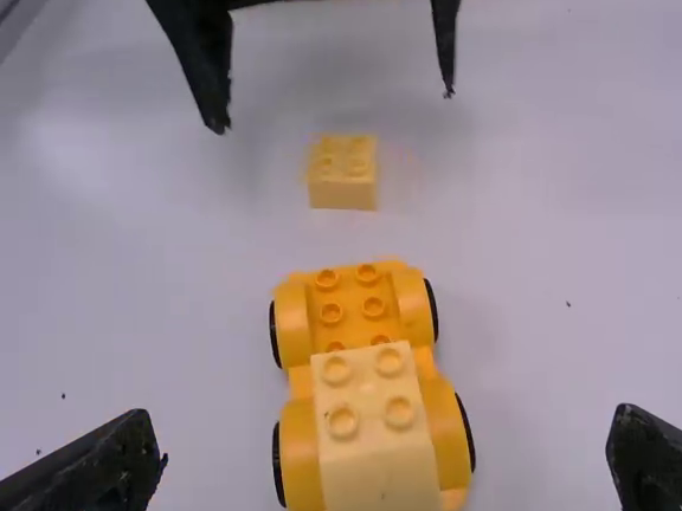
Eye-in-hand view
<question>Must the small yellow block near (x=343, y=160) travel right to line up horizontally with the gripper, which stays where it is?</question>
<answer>Yes</answer>
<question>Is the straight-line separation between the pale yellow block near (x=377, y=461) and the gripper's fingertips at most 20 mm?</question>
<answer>No</answer>
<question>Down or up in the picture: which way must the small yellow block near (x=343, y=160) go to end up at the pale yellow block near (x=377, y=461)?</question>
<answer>Down</answer>
